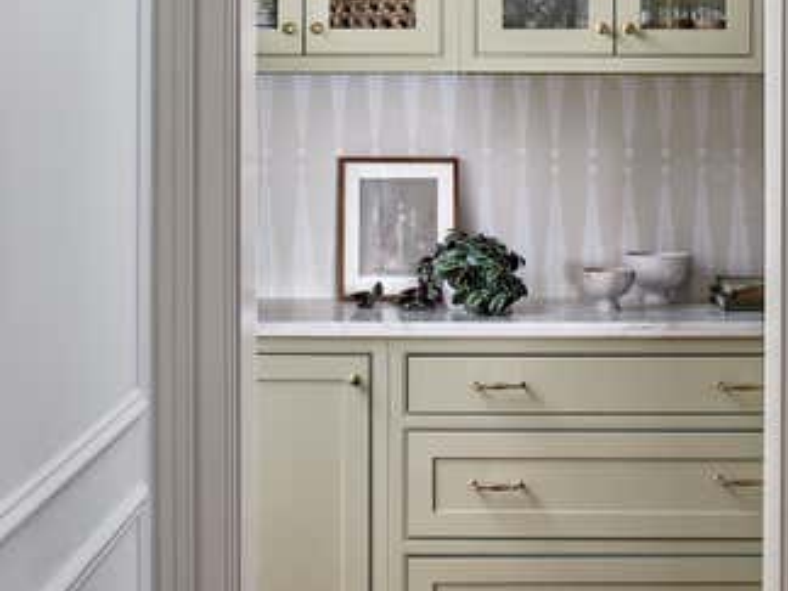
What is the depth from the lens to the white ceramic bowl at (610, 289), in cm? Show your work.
Edges: (580, 288), (632, 288)
Physical size across the view ≈ 12.0 cm
Size in the image = 632 - 580 = 52 px
Focal length ≈ 1460 px
Depth = focal length * physical size / size in the image = 1460 * 12.0 / 52 = 336.9 cm
